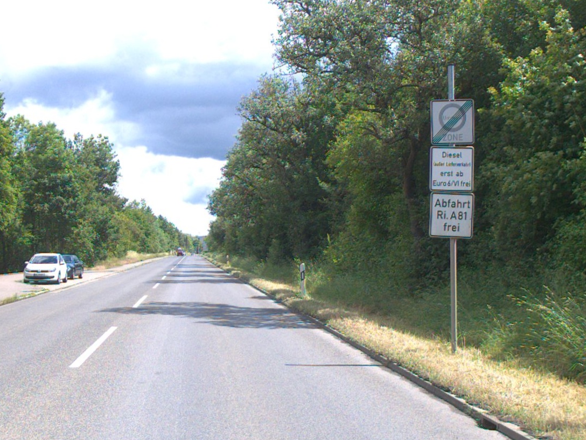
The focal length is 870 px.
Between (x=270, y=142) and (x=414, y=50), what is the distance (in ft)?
79.2

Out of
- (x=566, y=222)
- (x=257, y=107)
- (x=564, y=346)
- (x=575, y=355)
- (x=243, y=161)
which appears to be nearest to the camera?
(x=575, y=355)

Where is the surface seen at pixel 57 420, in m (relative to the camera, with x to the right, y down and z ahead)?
(-2.09, 1.70, 7.56)

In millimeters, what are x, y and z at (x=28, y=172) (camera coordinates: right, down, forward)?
(-22961, -3978, 74195)

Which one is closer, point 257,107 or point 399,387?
point 399,387

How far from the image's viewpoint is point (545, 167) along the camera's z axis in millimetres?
16122

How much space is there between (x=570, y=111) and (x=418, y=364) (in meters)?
7.33

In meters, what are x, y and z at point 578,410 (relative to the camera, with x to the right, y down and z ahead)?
(2.52, 1.61, 7.90)

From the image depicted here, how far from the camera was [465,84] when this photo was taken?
73.2ft

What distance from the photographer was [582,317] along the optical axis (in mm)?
11855

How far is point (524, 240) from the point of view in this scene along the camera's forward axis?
18497 millimetres

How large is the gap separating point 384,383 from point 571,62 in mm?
8457

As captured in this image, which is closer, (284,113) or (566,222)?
(566,222)

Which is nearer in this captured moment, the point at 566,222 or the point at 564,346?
the point at 564,346

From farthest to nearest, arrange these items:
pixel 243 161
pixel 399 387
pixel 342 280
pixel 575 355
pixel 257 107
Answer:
pixel 243 161, pixel 257 107, pixel 342 280, pixel 575 355, pixel 399 387

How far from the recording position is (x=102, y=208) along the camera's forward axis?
77.3m

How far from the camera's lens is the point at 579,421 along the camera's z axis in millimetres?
7405

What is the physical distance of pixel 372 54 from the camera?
67.7ft

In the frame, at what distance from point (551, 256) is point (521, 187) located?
6.75 ft

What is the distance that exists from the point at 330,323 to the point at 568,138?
5601mm

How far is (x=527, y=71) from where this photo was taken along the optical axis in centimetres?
1731

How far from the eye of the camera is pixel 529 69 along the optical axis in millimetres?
17287

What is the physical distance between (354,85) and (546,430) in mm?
14002
